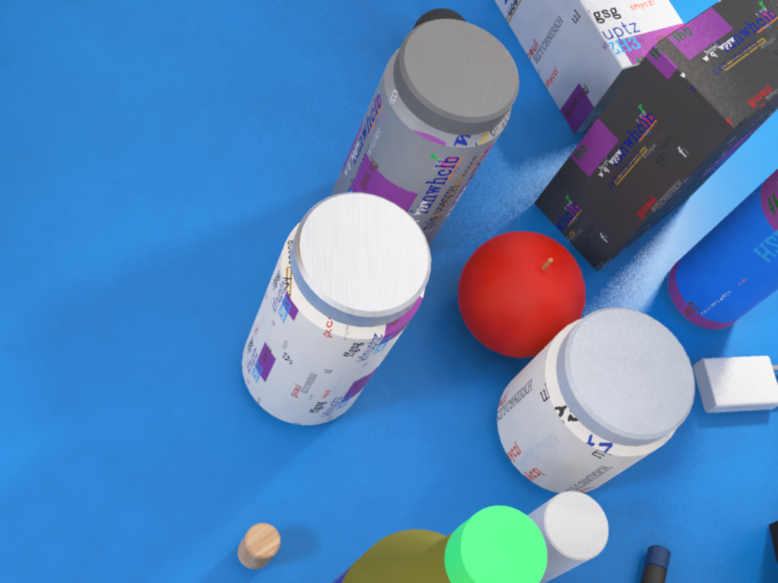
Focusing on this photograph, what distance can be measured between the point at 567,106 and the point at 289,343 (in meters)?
0.315

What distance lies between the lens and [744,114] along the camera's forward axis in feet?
1.864

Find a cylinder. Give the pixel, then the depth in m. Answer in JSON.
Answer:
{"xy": [570, 531], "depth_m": 0.551}

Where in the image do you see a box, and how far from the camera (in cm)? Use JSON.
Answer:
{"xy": [668, 128], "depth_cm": 59.6}

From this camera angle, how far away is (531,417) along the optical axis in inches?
23.22

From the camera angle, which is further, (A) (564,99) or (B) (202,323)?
(A) (564,99)

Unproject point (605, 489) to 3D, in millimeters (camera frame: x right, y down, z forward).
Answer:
(125, 115, 640)

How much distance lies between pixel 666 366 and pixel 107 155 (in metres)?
0.339

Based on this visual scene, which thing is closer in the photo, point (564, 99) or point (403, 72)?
point (403, 72)

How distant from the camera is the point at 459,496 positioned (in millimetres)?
614

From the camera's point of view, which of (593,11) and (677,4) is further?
(677,4)

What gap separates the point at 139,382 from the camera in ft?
1.948

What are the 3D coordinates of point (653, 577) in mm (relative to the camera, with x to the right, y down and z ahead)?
(146, 158, 611)

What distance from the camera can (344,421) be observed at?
61.5cm

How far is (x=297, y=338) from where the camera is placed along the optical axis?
20.33 inches

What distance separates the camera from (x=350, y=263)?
1.612 feet

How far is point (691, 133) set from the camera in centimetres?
58.6

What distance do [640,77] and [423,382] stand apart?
20.8cm

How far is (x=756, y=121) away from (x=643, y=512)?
0.233 metres
